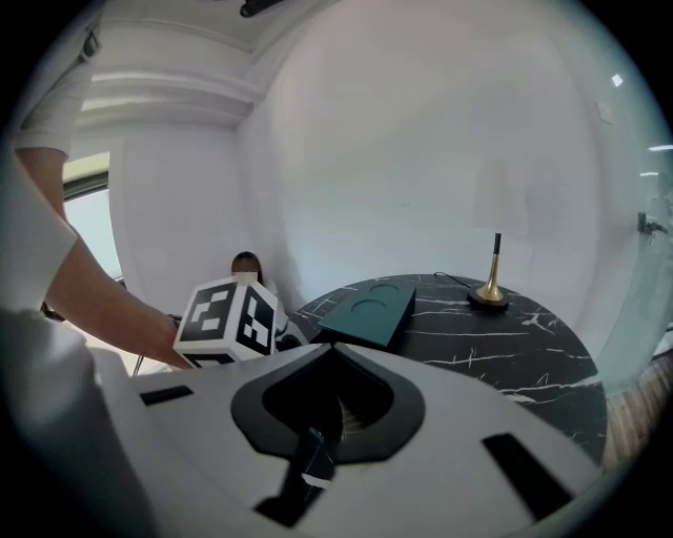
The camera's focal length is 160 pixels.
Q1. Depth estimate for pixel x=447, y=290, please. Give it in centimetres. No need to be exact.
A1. Its depth is about 48 centimetres.

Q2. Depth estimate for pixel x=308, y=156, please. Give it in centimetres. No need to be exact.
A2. Its depth is about 75 centimetres.

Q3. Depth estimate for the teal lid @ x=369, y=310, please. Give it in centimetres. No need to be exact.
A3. Its depth is about 34 centimetres.

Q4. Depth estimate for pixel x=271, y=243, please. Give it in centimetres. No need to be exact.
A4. Its depth is about 116 centimetres.

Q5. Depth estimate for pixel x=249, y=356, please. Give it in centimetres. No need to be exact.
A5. Its depth is about 9 centimetres.

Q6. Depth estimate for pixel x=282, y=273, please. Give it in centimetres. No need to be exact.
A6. Its depth is about 120 centimetres.

